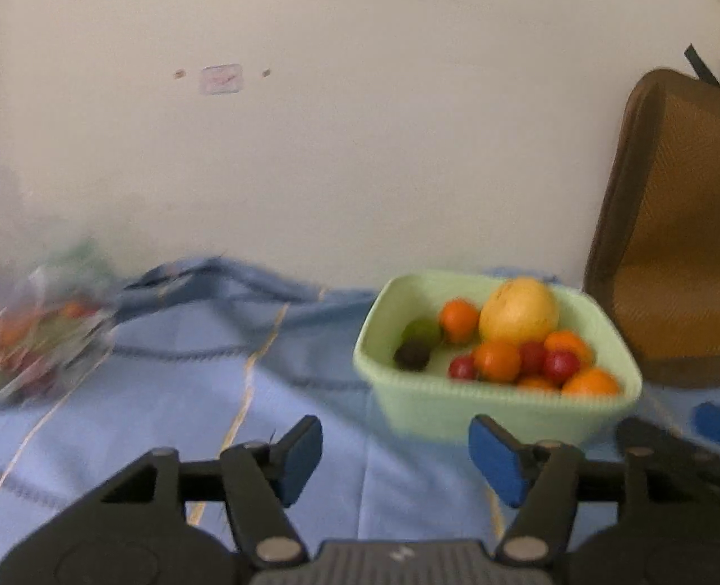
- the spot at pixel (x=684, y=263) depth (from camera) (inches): 14.1
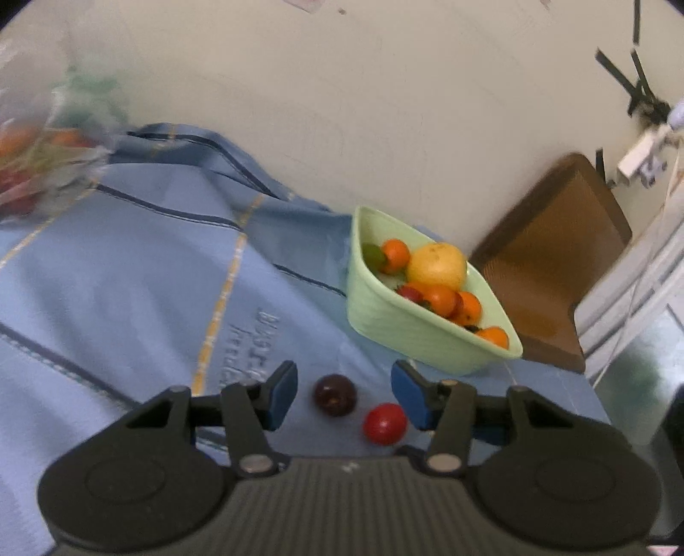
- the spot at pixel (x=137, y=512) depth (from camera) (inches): 1.4
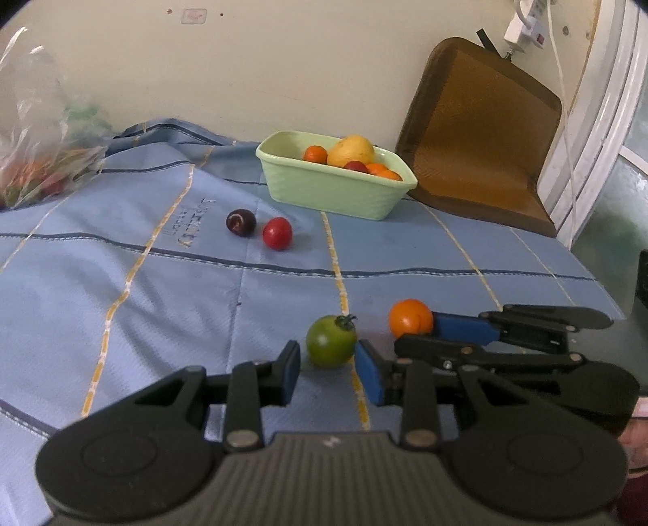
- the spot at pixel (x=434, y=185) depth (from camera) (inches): 18.3
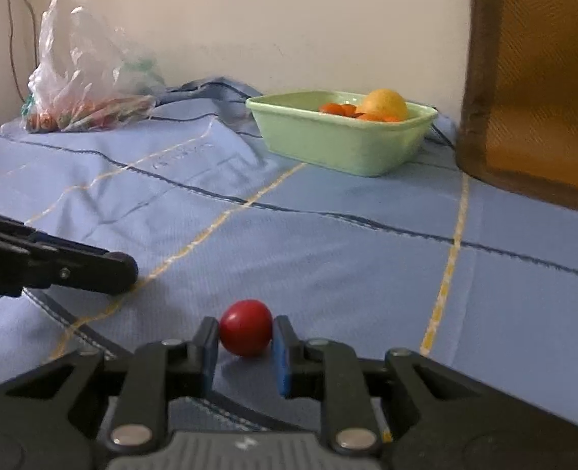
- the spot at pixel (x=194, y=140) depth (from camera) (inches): 17.2
